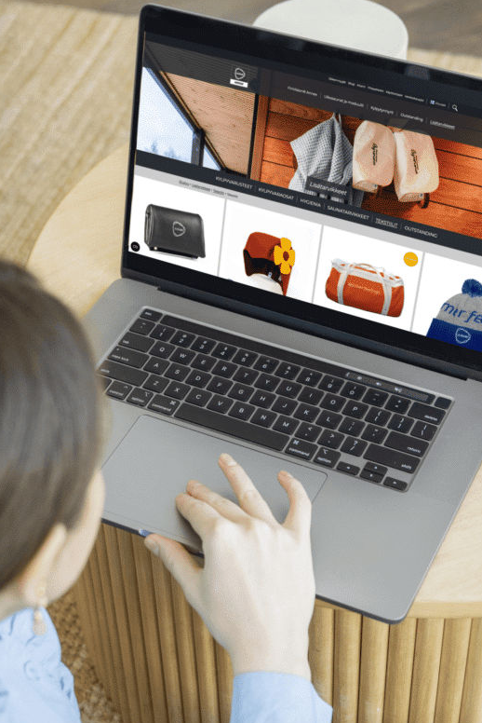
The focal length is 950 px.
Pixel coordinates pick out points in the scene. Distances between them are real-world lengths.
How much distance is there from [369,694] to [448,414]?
0.32 m

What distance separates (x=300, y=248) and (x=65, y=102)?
6.04 feet

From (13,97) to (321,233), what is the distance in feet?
6.40

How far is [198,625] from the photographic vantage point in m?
1.07

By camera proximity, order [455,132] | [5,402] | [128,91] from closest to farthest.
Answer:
[5,402], [455,132], [128,91]

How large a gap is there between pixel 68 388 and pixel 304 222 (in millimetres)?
513

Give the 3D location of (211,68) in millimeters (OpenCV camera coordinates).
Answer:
(-31, -314, 1036)

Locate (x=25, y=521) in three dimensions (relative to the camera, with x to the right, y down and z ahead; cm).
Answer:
(-13, 10, 60)

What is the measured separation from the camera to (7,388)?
56cm

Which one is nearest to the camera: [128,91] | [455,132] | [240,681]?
[240,681]

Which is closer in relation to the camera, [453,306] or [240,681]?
[240,681]

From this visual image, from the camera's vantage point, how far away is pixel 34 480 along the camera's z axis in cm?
59

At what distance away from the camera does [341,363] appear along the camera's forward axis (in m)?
1.06

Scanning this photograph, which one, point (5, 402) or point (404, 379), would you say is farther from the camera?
point (404, 379)

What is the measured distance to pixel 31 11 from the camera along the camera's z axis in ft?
9.98

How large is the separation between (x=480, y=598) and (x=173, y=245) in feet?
1.73

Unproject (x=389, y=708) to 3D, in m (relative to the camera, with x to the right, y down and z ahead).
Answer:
(0.17, 0.39, 1.05)

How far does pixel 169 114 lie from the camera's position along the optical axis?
107 cm

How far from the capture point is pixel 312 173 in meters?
1.02

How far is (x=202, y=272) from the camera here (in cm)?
112

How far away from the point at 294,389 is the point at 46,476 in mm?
466

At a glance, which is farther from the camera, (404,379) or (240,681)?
(404,379)

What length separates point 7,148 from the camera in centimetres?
259
